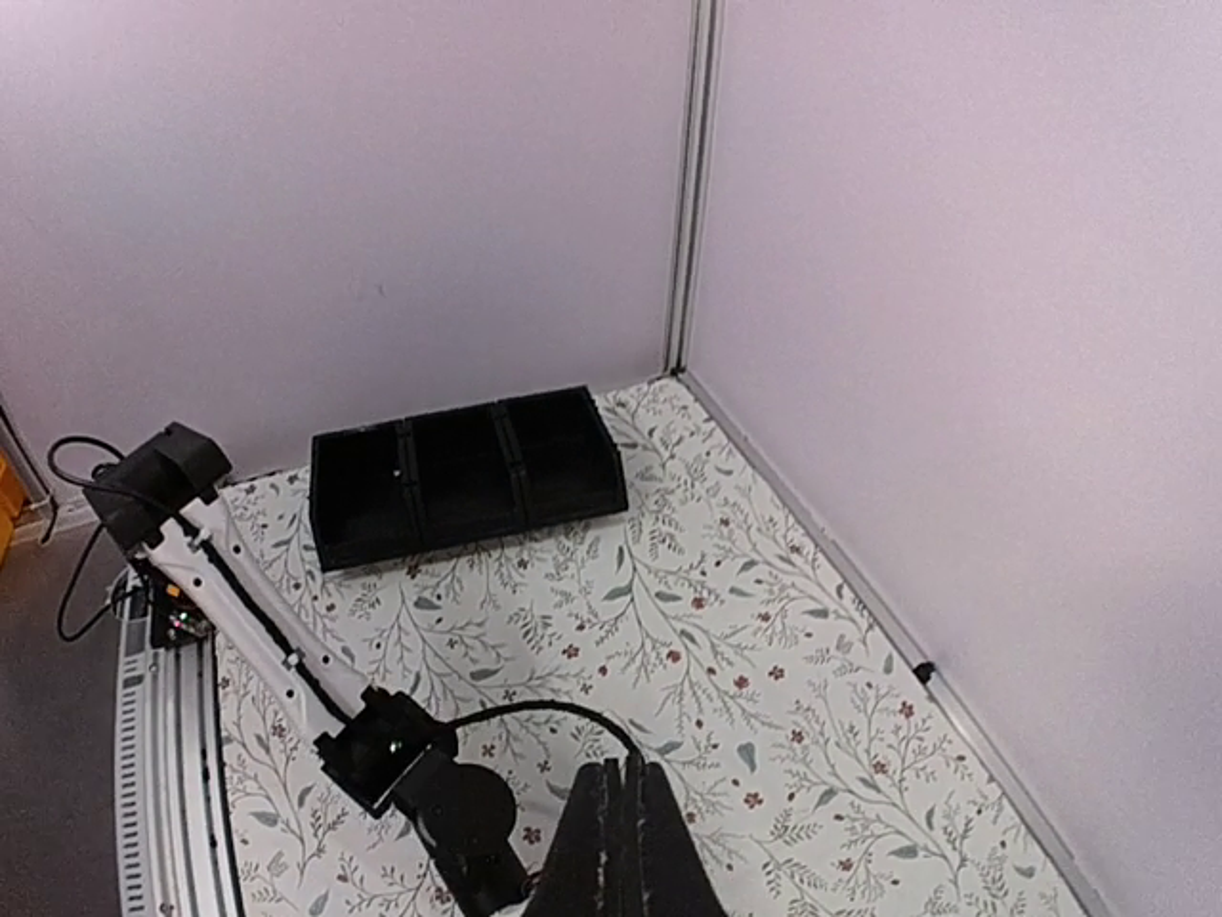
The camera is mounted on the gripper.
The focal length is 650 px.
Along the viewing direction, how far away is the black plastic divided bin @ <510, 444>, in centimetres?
about 75.9 cm
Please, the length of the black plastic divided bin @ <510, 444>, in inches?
about 14.3 in
